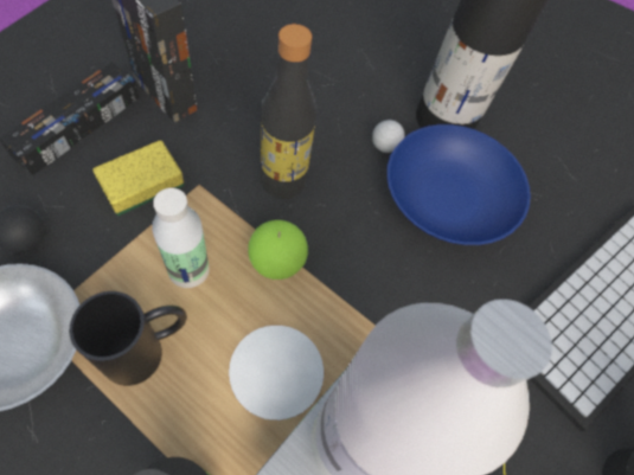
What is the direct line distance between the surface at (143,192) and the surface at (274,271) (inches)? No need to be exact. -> 8
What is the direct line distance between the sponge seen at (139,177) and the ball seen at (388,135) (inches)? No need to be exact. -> 13
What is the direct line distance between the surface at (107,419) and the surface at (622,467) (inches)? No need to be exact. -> 20
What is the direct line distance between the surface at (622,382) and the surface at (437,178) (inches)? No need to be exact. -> 13
